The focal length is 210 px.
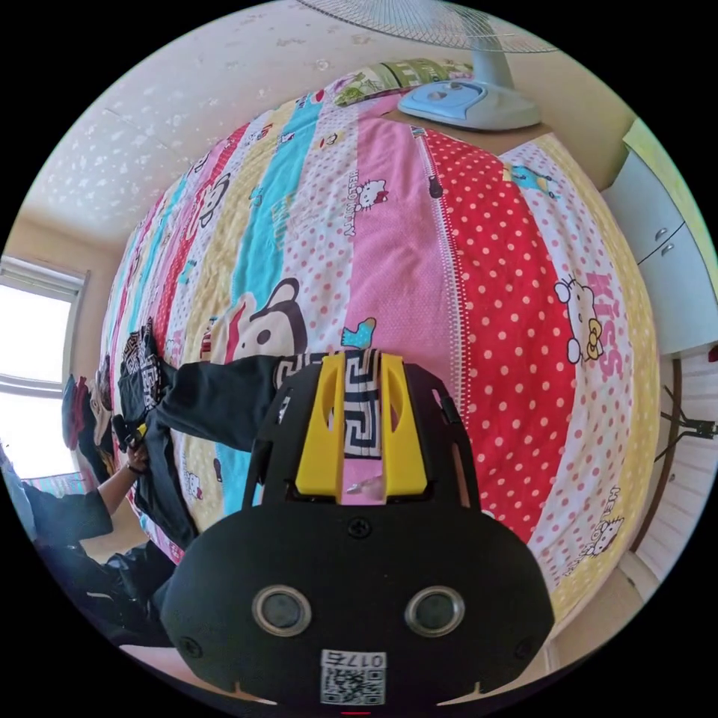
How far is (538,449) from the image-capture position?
124 millimetres

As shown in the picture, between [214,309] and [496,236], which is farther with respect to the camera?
[214,309]

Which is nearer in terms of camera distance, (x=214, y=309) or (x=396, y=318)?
(x=396, y=318)

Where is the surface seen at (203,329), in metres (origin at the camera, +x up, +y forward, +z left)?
(0.057, 0.273, 0.244)

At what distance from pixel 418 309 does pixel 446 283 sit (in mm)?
35

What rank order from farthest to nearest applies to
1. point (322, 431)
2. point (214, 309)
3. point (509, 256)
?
point (214, 309) > point (509, 256) > point (322, 431)

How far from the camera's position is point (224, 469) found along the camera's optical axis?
0.239 metres

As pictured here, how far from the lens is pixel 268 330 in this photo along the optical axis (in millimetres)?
228

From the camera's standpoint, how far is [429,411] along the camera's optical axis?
0.270 ft

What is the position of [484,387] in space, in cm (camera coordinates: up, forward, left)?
(-1.7, 14.6, -9.7)

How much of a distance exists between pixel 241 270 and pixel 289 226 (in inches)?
3.80

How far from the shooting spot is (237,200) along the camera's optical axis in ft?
0.992

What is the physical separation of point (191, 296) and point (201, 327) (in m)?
0.090

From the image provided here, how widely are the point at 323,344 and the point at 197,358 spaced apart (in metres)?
0.227

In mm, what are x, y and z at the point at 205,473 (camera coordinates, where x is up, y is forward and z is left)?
(-170, 255, 246)

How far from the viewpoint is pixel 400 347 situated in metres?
0.174

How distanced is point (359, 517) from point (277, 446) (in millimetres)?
39

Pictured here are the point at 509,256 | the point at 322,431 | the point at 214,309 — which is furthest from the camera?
the point at 214,309

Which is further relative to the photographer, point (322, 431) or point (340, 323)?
point (340, 323)

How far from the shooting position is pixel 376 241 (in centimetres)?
19.3

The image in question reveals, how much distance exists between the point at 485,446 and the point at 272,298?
0.879ft

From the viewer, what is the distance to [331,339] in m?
0.198

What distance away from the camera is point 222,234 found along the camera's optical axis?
0.298 meters
